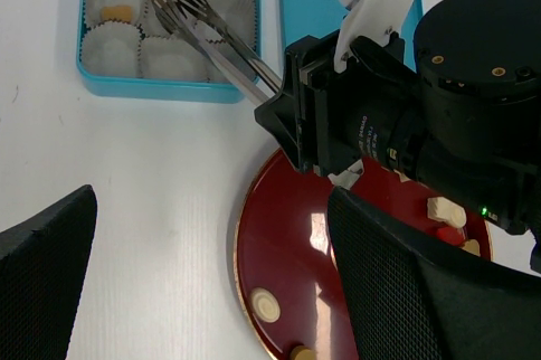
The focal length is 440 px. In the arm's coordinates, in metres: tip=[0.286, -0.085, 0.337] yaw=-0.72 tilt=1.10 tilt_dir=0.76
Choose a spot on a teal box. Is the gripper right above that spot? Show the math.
Teal box: at (159, 90)
Where the gripper would land: (161, 224)
Gap right in the image: about -0.008 m
Gap up in the image: about 0.133 m
Image right, in the arm's axes = (cos(yaw), sin(yaw)) = (cos(-0.72), sin(-0.72)) = (0.752, -0.659)
Image up, in the arm's axes = (-sin(yaw), cos(yaw)) = (0.659, 0.752)
Move = gap right * image right + gap up * image up = -0.008 * (0.752, -0.659) + 0.133 * (0.659, 0.752) = (0.082, 0.105) m
New position = tip + move = (0.286, -0.085) + (0.082, 0.105) = (0.368, 0.020) m
Length of the move = sqrt(0.082^2 + 0.105^2) = 0.133 m
Lined up (within 0.02 m)? 0.133 >= 0.02, so no
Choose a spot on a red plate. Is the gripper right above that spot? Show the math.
Red plate: at (283, 257)
Where the gripper would land: (161, 224)
Gap right in the image: about 0.131 m
Gap up in the image: about -0.036 m
Image right, in the arm's axes = (cos(yaw), sin(yaw)) = (cos(-0.72), sin(-0.72)) = (0.752, -0.659)
Image up, in the arm's axes = (-sin(yaw), cos(yaw)) = (0.659, 0.752)
Move = gap right * image right + gap up * image up = 0.131 * (0.752, -0.659) + (-0.036) * (0.659, 0.752) = (0.075, -0.113) m
New position = tip + move = (0.286, -0.085) + (0.075, -0.113) = (0.361, -0.198) m
Length of the move = sqrt(0.075^2 + (-0.113)^2) = 0.136 m
Lined up (within 0.02 m)? 0.136 >= 0.02, so no
